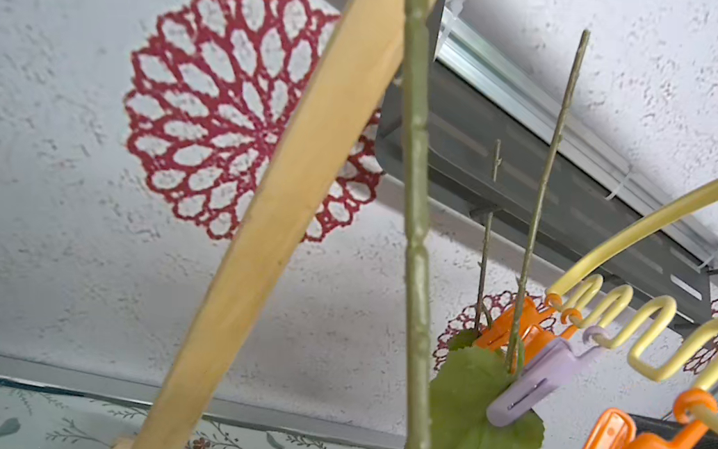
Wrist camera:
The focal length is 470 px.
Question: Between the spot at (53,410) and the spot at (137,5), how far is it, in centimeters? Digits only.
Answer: 31.4

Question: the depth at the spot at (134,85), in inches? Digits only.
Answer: 14.2

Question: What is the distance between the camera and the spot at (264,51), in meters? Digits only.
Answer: 0.360

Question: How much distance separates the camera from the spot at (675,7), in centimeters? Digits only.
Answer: 38.1

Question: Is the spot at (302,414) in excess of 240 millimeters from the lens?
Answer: yes

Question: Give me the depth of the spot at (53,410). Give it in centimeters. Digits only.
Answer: 42.4

